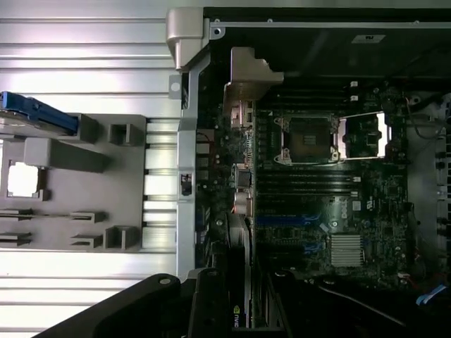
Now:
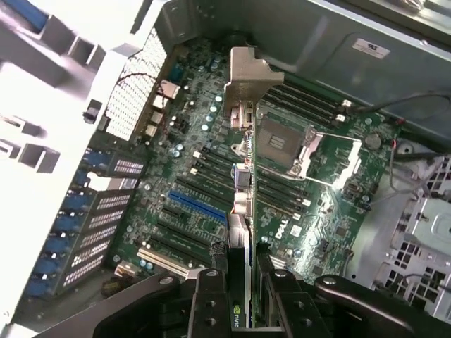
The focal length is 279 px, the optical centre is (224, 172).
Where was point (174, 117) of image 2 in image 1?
[217, 156]
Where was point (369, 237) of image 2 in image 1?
[418, 185]
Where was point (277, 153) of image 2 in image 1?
[313, 148]
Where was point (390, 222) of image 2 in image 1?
[428, 165]
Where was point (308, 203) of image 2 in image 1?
[358, 179]
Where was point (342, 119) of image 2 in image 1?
[356, 98]
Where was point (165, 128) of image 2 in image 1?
[214, 168]
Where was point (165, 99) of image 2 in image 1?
[207, 144]
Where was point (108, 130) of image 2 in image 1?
hidden
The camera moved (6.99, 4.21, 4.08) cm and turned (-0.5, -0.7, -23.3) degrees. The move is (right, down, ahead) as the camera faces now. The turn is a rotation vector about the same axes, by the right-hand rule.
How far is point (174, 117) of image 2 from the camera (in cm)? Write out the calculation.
In image 1: (217, 156)
Lens distortion: small
With the camera's turn undone = (217, 156) rotated by (0.5, 0.7, 23.3) degrees = (228, 153)
Shift in x = 228 - 174 = 54 px
Pixels from centre = 228 - 224 = 4 px
Depth = (focal length × move right - pixels from centre × move ahead) / shift = (279 × 6.99 - 4 × 4.08) / 54 = (1950.21 - 16.32) / 54 = 1933.89 / 54 = 35.8 cm
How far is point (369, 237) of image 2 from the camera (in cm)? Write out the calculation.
In image 1: (418, 185)
Lens distortion: small
With the camera's turn undone = (418, 185) rotated by (0.5, 0.7, 23.3) degrees = (402, 260)
Shift in x = 402 - 369 = 33 px
Pixels from centre = 402 - 224 = 178 px
Depth = (focal length × move right - pixels from centre × move ahead) / shift = (279 × 6.99 - 178 × 4.08) / 33 = (1950.21 - 726.24) / 33 = 1223.97 / 33 = 37.1 cm
